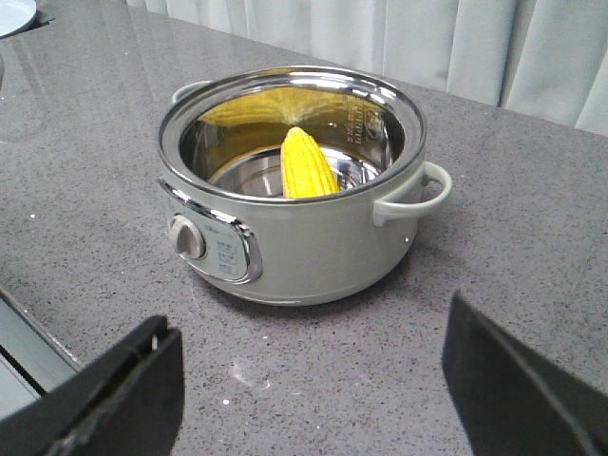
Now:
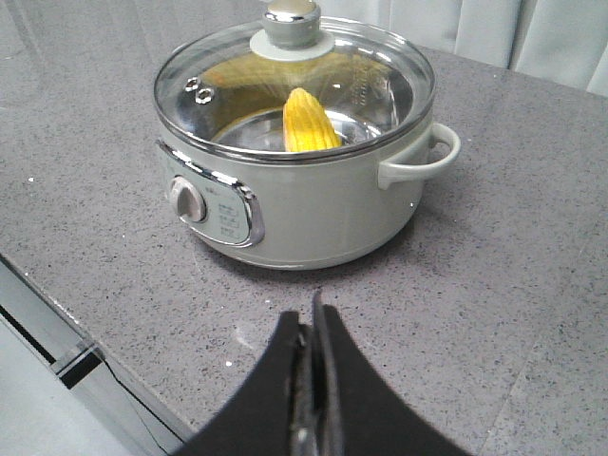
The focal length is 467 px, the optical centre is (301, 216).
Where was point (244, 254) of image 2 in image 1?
[242, 290]
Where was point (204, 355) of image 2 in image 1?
[201, 393]
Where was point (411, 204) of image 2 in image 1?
[406, 240]
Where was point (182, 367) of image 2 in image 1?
hidden
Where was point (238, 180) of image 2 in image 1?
[237, 219]
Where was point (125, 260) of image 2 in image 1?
[124, 297]
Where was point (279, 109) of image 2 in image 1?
[277, 147]
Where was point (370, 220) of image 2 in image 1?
[365, 257]
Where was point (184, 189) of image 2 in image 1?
[184, 227]
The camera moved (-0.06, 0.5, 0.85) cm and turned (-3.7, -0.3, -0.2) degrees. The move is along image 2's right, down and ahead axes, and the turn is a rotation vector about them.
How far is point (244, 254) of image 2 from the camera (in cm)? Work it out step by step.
Match in image 1: (242, 290)
Lens distortion: small
Corrected for the turn = (242, 290) rotated by (3.7, 0.3, 0.2) degrees = (245, 259)
Disparity in y = 259 − 254 = 5 px, too small to triangulate
Depth ≈ 38.9 cm
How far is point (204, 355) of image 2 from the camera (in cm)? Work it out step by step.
Match in image 1: (201, 393)
Lens distortion: small
Corrected for the turn = (201, 393) rotated by (3.7, 0.3, 0.2) degrees = (205, 359)
Disparity in y = 359 − 355 = 4 px, too small to triangulate
Depth ≈ 36.7 cm
